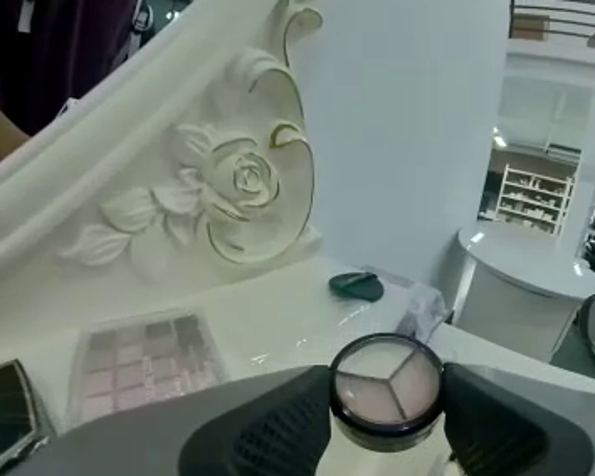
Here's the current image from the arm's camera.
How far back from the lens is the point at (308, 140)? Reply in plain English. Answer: Around 27.1 centimetres.
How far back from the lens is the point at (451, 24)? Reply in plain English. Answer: Around 41.8 centimetres.
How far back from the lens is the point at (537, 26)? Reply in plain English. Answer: Around 171.3 centimetres.
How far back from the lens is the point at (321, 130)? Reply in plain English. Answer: Around 28.1 centimetres.
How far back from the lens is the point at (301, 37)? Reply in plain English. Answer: Around 21.4 centimetres.
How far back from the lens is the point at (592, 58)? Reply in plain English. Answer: Around 118.2 centimetres.
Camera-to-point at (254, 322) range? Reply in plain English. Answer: Close to 19.3 centimetres.
